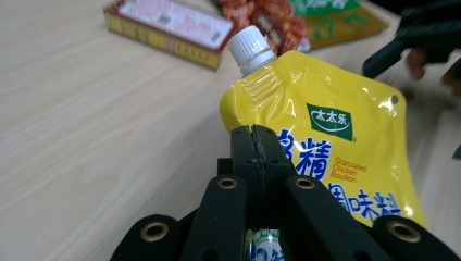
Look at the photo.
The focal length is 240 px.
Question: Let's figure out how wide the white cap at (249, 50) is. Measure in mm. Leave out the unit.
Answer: 21

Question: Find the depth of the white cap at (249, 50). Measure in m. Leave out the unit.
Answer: 0.139

